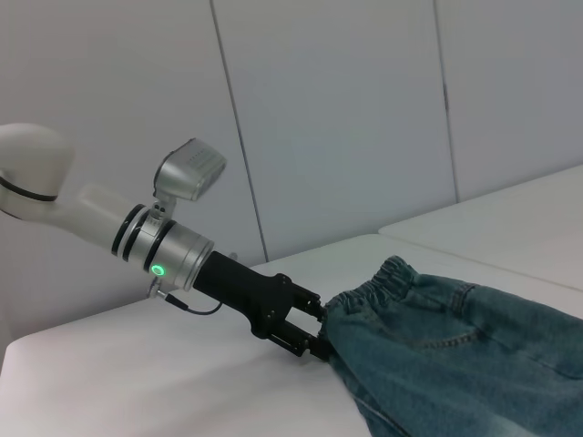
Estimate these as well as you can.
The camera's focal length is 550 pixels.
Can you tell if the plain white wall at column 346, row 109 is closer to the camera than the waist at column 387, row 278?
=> no
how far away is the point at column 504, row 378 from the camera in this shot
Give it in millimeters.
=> roughly 456 millimeters
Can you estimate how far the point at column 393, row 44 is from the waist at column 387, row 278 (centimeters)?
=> roughly 45.7 centimeters
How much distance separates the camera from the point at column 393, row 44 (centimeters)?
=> roughly 90.5 centimeters
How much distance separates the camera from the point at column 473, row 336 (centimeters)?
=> roughly 51.8 centimeters
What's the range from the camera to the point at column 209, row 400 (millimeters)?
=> roughly 507 millimeters
